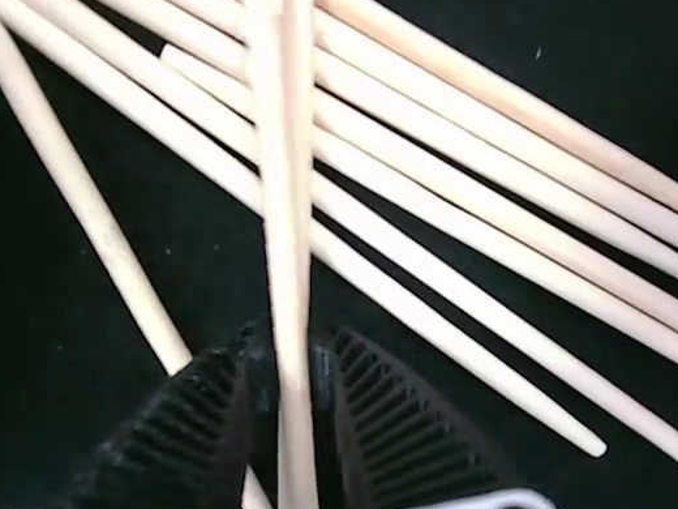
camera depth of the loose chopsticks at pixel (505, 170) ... 4.8 inches
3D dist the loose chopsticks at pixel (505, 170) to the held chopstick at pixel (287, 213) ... 1.8 inches
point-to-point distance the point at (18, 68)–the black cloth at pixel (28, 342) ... 2.1 inches
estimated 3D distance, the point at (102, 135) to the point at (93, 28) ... 0.8 inches
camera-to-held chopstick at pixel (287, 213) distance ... 4.4 inches
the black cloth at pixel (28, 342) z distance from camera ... 4.8 inches
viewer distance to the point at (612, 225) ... 5.0 inches
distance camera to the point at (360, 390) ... 4.2 inches
